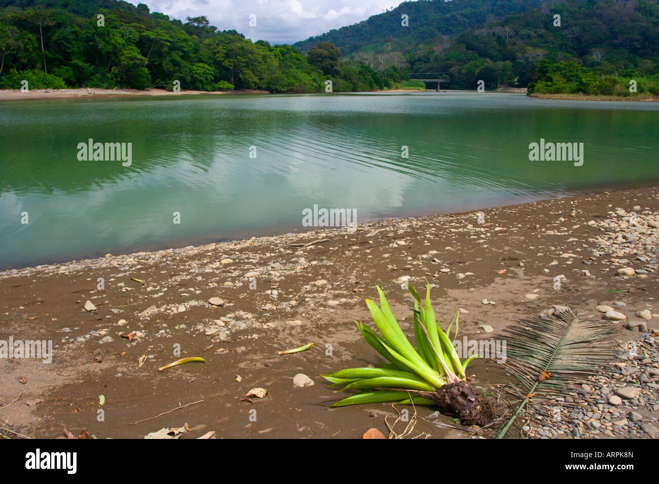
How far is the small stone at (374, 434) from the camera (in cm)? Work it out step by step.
Edge pixels: (361, 437), (385, 437)
Real size ≈ 17.1 cm
Apparent size = 385 - 361 = 24 px
Focal length ≈ 430 px
Distance from the camera = focal length · real size / apparent size = 430 · 17.1 / 24 = 306.4 cm
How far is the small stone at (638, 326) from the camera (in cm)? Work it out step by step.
Edge pixels: (625, 325), (647, 328)
Real size ≈ 22.6 cm
Apparent size = √((647 - 625)² + (328 - 325)²) = 22 px
Distance from the camera = focal length · real size / apparent size = 430 · 22.6 / 22 = 441.7 cm
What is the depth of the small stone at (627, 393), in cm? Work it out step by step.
Edge pixels: (616, 391), (639, 393)
Real size ≈ 17.7 cm
Apparent size = √((639 - 616)² + (393 - 391)²) = 23 px
Distance from the camera = focal length · real size / apparent size = 430 · 17.7 / 23 = 330.9 cm
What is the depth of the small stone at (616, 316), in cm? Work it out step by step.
Edge pixels: (604, 313), (626, 318)
Real size ≈ 24.0 cm
Apparent size = √((626 - 604)² + (318 - 313)²) = 23 px
Distance from the camera = focal length · real size / apparent size = 430 · 24.0 / 23 = 448.7 cm
